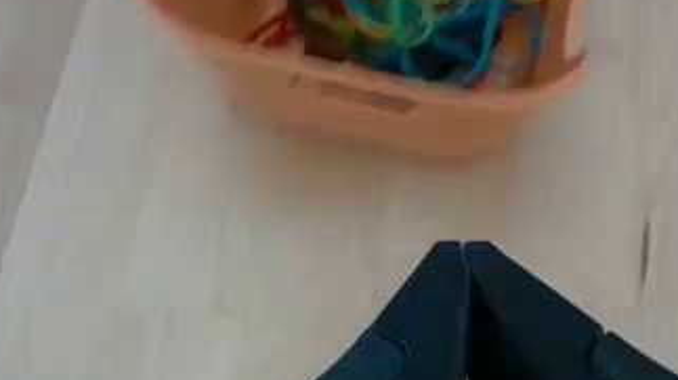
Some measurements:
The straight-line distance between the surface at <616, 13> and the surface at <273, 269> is 17.8 cm.
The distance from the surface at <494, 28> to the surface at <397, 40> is 4.0 cm.
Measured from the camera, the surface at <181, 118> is 27.5 cm away.
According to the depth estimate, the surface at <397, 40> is 24.6 cm from the camera.
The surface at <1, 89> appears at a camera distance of 28.5 cm.
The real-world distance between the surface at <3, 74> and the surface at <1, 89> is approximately 0.7 cm.
